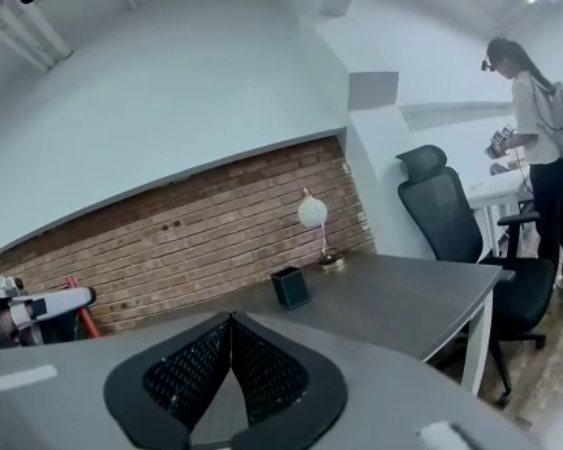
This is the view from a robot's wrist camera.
Which of the holder near (x=291, y=288) and pixel (x=322, y=210) is the camera farther from?
pixel (x=322, y=210)
Which of pixel (x=72, y=184) and pixel (x=276, y=51) is the camera farther from?
pixel (x=276, y=51)
Which of pixel (x=243, y=378) and pixel (x=67, y=119) is the camera farther from?
pixel (x=67, y=119)
Checking: how far is pixel (x=357, y=257) from my camera right now? (in centimetres)
96.0 centimetres
Now find how far pixel (x=243, y=378) is from the holder near (x=291, y=288). (in centimetres)
57.0 centimetres
How far are pixel (x=322, y=210) and pixel (x=297, y=133) from each other? (in centimetres)
43.2 centimetres
is pixel (x=297, y=133) closer than 57 centimetres to the camera
(yes/no)
no
